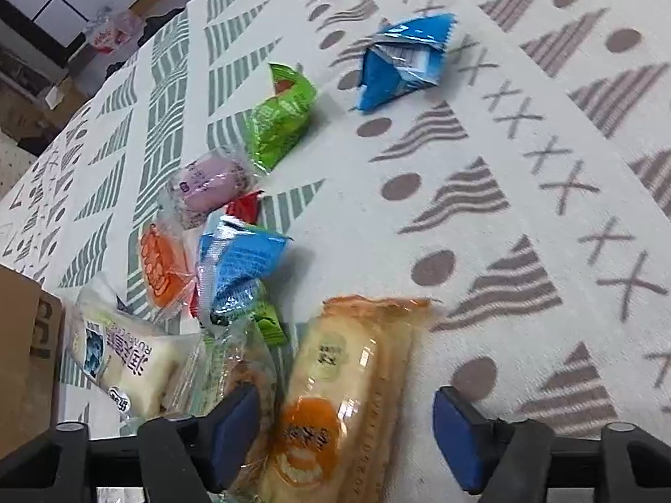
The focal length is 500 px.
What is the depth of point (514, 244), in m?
0.167
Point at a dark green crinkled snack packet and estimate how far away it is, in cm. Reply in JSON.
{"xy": [273, 128], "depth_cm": 25.7}
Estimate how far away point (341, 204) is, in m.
0.224
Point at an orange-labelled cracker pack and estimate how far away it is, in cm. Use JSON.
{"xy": [322, 482], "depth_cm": 14.1}
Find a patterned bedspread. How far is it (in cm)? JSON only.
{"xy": [627, 185], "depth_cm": 15.0}
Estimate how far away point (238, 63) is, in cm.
35.6
